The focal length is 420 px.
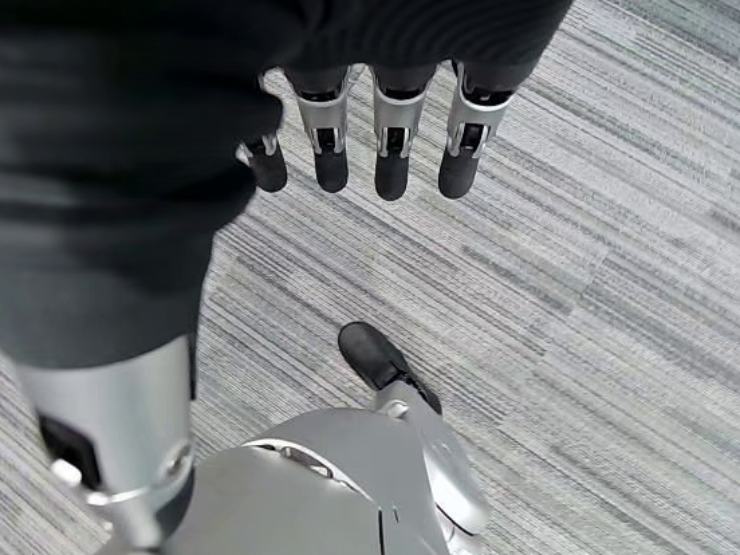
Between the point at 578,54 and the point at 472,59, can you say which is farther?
the point at 578,54

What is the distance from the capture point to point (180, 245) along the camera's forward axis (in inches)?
2.45

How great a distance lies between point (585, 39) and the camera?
2.028 ft

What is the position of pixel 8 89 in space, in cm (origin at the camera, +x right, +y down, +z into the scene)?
(-3.7, -1.9, 4.3)

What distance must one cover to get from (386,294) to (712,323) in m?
0.42

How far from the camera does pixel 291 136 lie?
647mm

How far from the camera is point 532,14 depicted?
82mm

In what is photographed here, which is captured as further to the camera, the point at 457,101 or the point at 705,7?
the point at 705,7

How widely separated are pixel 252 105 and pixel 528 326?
1.886 feet

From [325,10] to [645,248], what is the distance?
2.088 feet

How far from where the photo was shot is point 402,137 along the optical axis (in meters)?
0.17

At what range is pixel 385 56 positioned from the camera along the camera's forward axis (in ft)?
0.28

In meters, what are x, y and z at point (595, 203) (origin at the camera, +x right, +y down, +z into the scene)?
(0.307, -0.101, 0.594)

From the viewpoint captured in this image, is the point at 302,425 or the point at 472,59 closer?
the point at 472,59

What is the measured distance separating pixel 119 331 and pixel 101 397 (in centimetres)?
1.1

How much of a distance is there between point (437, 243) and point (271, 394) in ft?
1.05

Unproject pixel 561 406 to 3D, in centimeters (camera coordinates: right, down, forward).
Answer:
(25.1, 17.1, 56.6)

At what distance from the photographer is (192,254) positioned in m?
0.07

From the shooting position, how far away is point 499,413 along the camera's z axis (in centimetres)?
57.2

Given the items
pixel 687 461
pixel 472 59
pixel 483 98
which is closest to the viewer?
pixel 472 59

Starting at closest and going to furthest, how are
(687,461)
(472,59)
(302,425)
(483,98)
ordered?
(472,59) → (483,98) → (302,425) → (687,461)

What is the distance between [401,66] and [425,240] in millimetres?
527

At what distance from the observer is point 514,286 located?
0.59 meters
